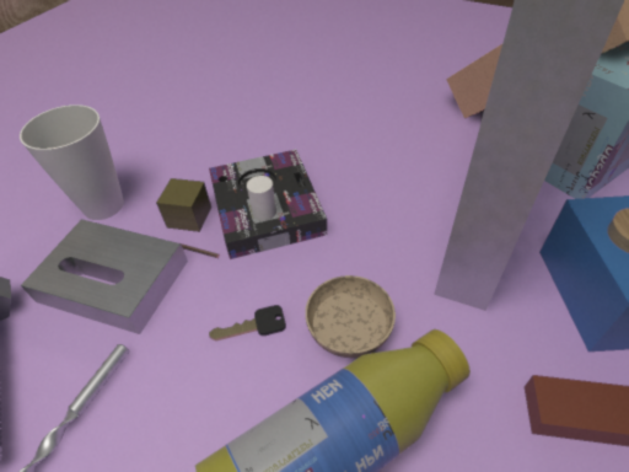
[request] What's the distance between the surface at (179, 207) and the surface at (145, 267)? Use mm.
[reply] 52mm
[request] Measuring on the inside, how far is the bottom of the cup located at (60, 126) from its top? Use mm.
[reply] 73mm
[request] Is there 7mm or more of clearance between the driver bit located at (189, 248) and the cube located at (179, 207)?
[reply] yep
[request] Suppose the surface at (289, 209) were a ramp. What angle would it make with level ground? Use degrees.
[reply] 0°
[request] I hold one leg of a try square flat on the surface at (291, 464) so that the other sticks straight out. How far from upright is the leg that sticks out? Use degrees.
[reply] 14°
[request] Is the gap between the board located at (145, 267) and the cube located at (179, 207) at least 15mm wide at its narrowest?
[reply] yep
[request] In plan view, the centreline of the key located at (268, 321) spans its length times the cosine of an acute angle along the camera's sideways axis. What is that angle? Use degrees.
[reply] 15°
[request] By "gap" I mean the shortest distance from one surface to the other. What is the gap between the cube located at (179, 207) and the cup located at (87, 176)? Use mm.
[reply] 40mm
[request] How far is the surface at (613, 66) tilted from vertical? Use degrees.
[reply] 90°
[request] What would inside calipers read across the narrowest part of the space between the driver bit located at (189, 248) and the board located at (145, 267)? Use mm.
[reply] 8mm
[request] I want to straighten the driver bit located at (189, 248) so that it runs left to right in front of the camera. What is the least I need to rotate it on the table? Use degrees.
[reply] 20°
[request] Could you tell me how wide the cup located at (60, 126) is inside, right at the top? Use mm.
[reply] 49mm
